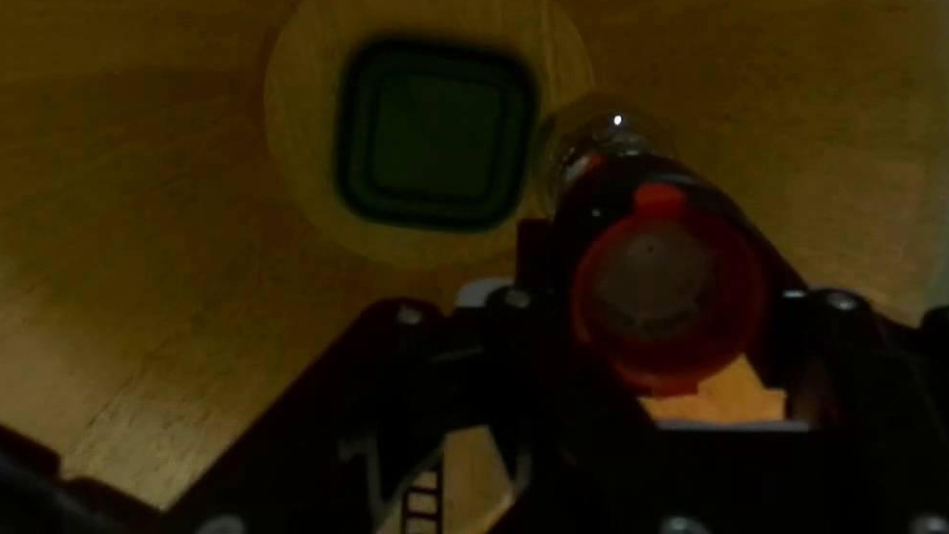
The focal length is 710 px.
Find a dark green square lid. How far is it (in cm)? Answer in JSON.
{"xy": [437, 98], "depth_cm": 32.3}
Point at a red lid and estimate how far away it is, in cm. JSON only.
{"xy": [707, 294], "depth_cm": 14.6}
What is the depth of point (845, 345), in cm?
10.5
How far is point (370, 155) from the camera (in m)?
0.33
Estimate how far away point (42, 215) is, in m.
0.22
